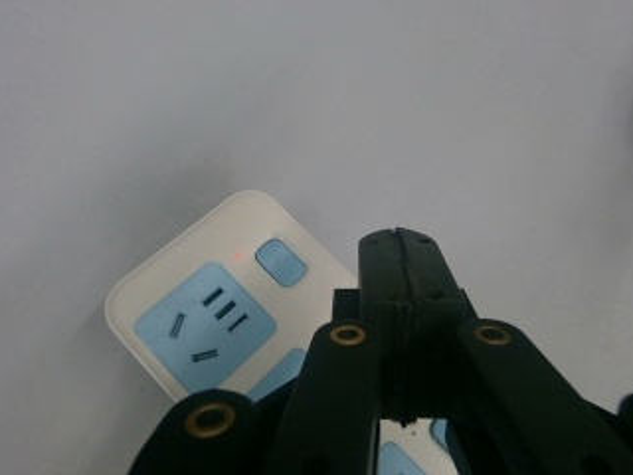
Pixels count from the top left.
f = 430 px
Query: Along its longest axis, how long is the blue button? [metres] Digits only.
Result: 0.018
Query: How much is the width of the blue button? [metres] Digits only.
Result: 0.011
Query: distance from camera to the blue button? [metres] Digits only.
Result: 0.154
